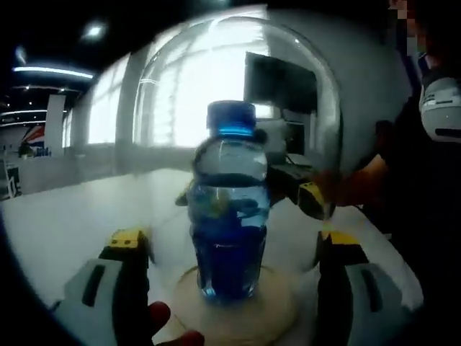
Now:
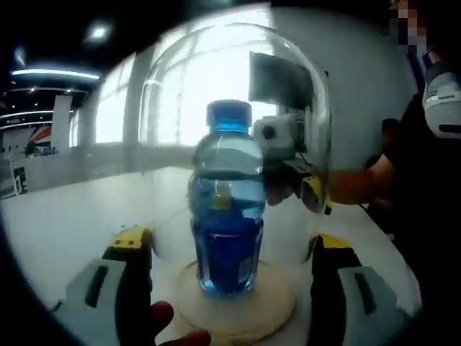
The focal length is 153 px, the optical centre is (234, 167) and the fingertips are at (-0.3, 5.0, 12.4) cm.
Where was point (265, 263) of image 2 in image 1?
[267, 269]
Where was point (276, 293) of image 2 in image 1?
[279, 299]
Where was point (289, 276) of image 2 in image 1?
[292, 282]
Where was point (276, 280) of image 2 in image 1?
[279, 286]
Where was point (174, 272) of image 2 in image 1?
[173, 277]
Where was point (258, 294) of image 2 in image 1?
[261, 301]
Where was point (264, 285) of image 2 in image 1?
[267, 291]
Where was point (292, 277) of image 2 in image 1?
[294, 283]
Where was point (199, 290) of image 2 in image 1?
[201, 297]
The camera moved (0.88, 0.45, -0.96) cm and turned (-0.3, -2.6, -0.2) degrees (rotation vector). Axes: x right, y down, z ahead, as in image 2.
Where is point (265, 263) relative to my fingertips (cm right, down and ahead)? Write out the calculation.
Same point in image 1: (267, 269)
Lens distortion: too large to triangulate
Estimated depth ≈ 20.2 cm
Right of the camera ≈ 4.8 cm
Down from the camera ≈ 15.0 cm
Offset = (right, down, depth) - fingertips = (4.8, 15.0, 20.2) - (-0.3, 5.0, 12.4) = (5.1, 10.0, 7.8) cm
Between the fingers? no
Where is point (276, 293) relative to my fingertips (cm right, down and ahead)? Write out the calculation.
Same point in image 1: (279, 299)
Lens distortion: too large to triangulate
Estimated depth ≈ 13.8 cm
Right of the camera ≈ 5.3 cm
Down from the camera ≈ 15.8 cm
Offset = (right, down, depth) - fingertips = (5.3, 15.8, 13.8) - (-0.3, 5.0, 12.4) = (5.6, 10.8, 1.4) cm
Between the fingers? no
